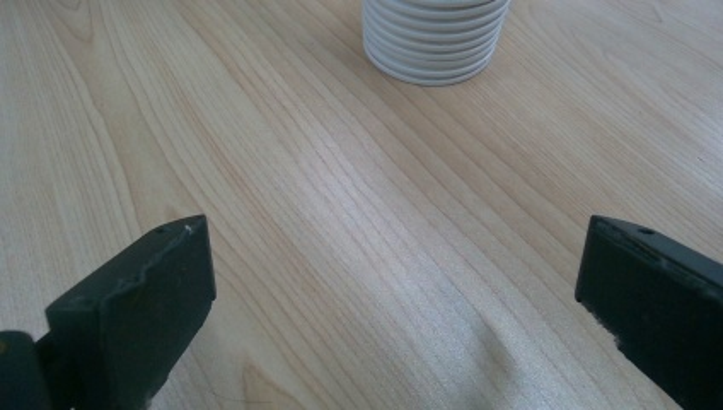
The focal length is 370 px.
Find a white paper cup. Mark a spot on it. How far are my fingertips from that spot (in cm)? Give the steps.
Where the fingertips would meet: pixel (390, 226), depth: about 11.2 cm
White paper cup: pixel (430, 38), depth: about 16.7 cm
Forward = object depth - fingertip depth = 16.7 - 11.2 = 5.5 cm
Right of the fingertips: about 2.3 cm
Down from the fingertips: about -8.2 cm
Straight-line distance = sqrt(forward^2 + right^2 + down^2) = sqrt(5.5^2 + 2.3^2 + (-8.2)^2) = 10.1 cm
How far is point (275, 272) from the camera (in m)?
0.140
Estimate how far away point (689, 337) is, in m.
0.064
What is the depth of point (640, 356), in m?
0.074
